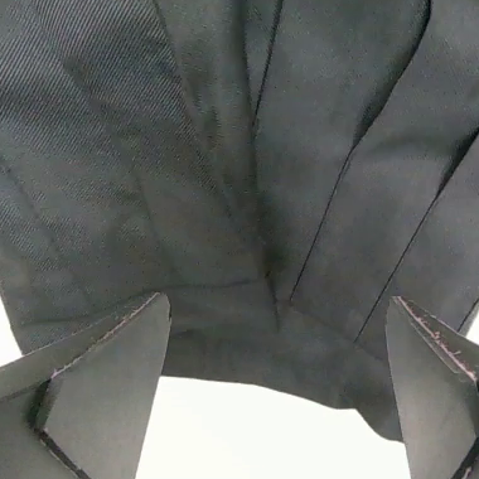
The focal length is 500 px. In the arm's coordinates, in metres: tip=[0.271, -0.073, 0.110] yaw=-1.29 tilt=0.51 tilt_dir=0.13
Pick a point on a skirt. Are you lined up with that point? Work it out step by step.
Skirt: pixel (277, 132)
Where the gripper would land: (268, 224)
Gap right in the image ≈ 0.005 m
Gap up in the image ≈ 0.041 m
Image right, in the arm's axes = (cos(yaw), sin(yaw)) = (cos(-1.29), sin(-1.29)) = (0.277, -0.961)
Image up, in the arm's axes = (-sin(yaw), cos(yaw)) = (0.961, 0.277)
Move = gap right * image right + gap up * image up = 0.005 * (0.277, -0.961) + 0.041 * (0.961, 0.277) = (0.041, 0.007) m
New position = tip + move = (0.271, -0.073) + (0.041, 0.007) = (0.312, -0.066) m
Distance to move = sqrt(0.041^2 + 0.007^2) = 0.042 m
Lined up (within 0.02 m)? 0.042 >= 0.02, so no
